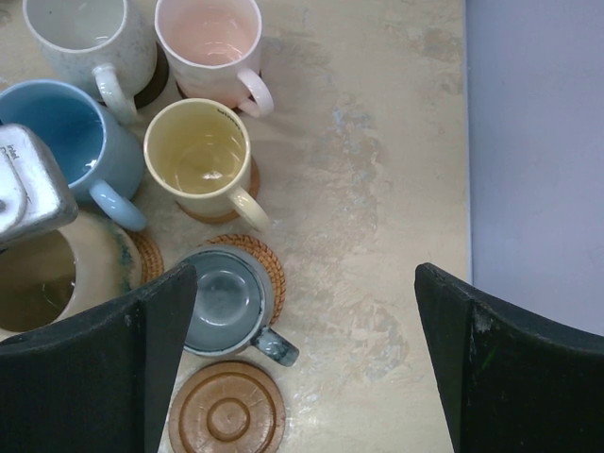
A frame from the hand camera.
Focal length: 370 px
Q1. A hand sweeping in sideways from the right side of the frame would come level with which one first, the blue cup located at (66,106) or the yellow cup located at (198,155)?
A1. the yellow cup

Q2. Scrolling through this picture from its lower end, which of the grey-blue cup located at (233,309) or the blue cup located at (66,106) do you come across first?
A2. the grey-blue cup

Q3. Would a small rightward shift of the gripper, as seen by the wrist camera, take it away from or toward the grey-blue cup located at (233,309)?
A3. away from

Q4. Would the left-right distance between the blue cup located at (66,106) and the yellow cup located at (198,155) start shrinking if the blue cup located at (66,106) rolled toward the right of the picture?
A4. yes

